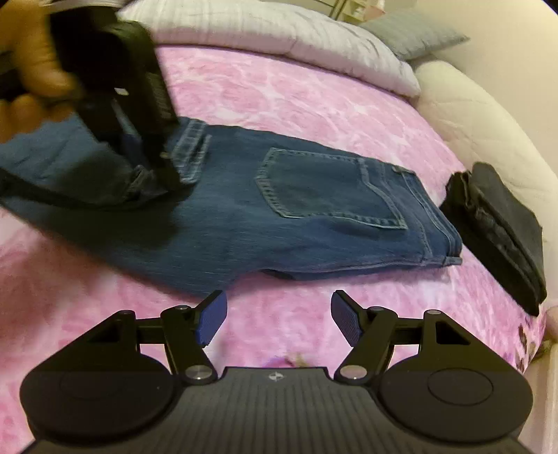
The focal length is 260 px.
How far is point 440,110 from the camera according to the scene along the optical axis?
0.725 m

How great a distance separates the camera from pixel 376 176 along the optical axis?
33.6 cm

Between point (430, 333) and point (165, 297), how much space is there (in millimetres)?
162

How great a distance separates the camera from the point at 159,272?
17.4 cm

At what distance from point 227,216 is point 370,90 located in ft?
2.425

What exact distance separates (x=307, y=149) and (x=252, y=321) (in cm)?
22.3

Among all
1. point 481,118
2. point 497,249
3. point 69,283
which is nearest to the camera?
point 69,283

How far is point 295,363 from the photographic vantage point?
0.174 meters

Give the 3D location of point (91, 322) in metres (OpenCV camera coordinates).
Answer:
(-0.124, 0.054, 0.137)

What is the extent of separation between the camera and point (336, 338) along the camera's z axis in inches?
7.70

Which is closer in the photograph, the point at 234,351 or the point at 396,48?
the point at 234,351

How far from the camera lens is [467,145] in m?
0.643

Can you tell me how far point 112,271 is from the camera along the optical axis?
164mm

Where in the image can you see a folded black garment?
(502, 223)

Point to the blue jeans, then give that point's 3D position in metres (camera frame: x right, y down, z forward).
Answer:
(314,217), at (0.037, -0.024, 0.242)

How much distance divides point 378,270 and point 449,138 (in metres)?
0.783

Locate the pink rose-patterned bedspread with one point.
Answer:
(314,91)

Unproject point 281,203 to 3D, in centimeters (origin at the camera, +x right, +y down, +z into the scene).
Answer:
(0.6, -3.7, 24.7)

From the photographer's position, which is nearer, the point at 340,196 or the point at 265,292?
the point at 265,292

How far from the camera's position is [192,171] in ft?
0.763
